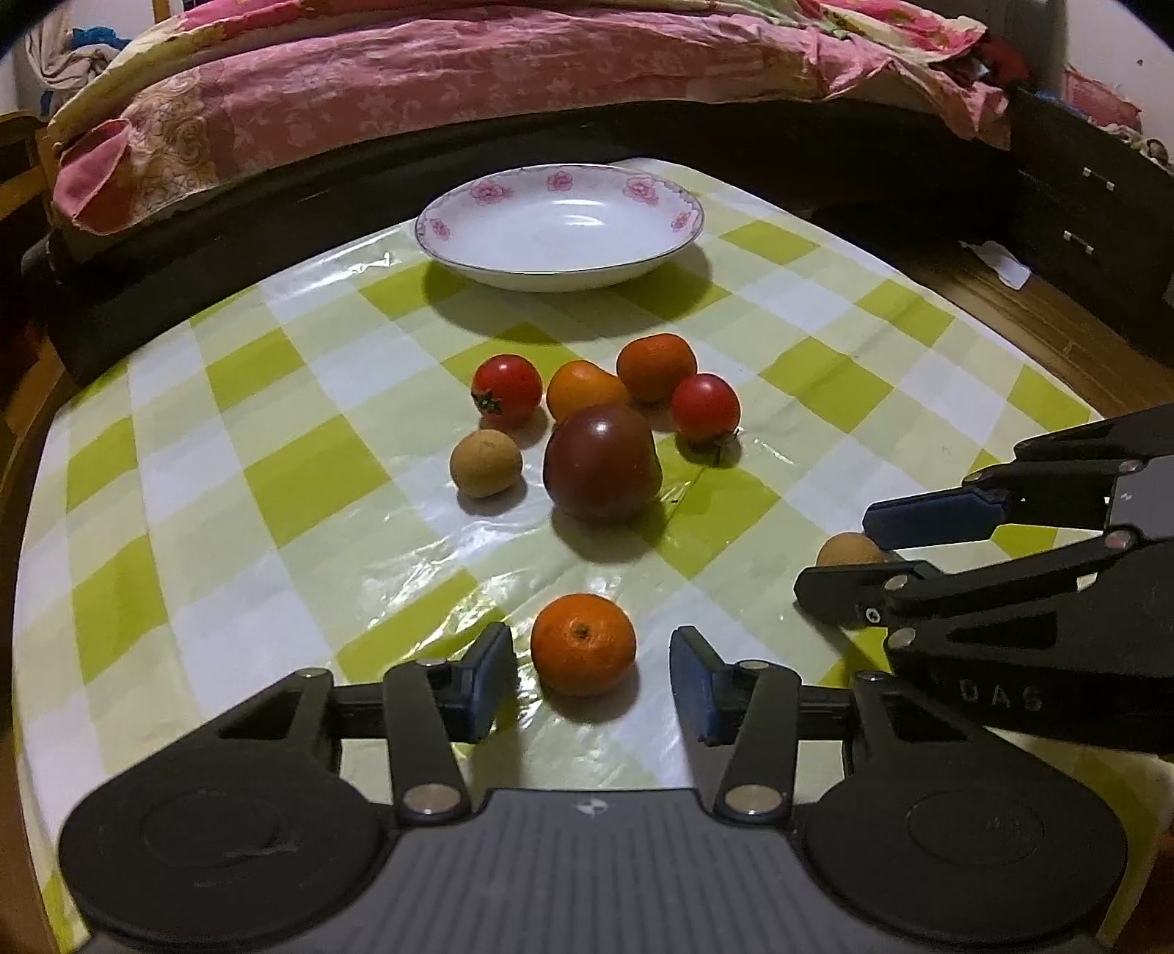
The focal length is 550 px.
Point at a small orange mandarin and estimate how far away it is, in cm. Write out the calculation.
Location: (582, 644)
Edge pixels: (530, 646), (636, 646)
Size in the image = 636 − 530 = 106 px
Actual size ≈ 3.0 cm
Distance from the camera = focal length × actual size ÷ size in the image = 550 × 3.0 ÷ 106 = 15.6 cm
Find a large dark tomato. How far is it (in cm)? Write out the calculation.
Location: (602, 461)
Edge pixels: (585, 409), (615, 523)
Size in the image = √((615 − 585)² + (523 − 409)²) = 118 px
Actual size ≈ 4.0 cm
Distance from the camera = focal length × actual size ÷ size in the image = 550 × 4.0 ÷ 118 = 18.6 cm
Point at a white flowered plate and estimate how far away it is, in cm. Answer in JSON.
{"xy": [560, 219], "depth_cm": 35.0}
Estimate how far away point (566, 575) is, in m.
0.18
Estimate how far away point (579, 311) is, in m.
0.29
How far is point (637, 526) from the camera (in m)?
0.20
